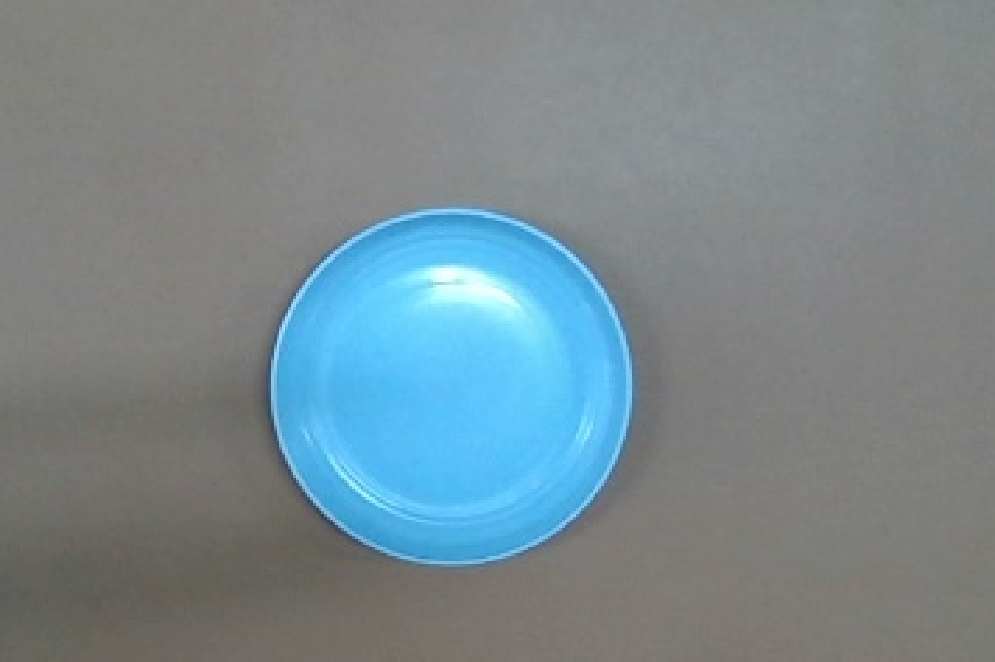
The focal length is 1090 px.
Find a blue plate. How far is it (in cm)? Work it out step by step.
Pixel: (451, 353)
Endpoints: (272, 386), (630, 386)
Apparent span = 630 - 272 = 358 px
Real span: about 19.5 cm
Distance from the camera = focal length * real span / apparent span = 1090 * 19.5 / 358 = 59.4 cm
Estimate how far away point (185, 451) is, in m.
0.62
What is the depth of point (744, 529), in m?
0.62
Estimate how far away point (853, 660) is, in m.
0.64
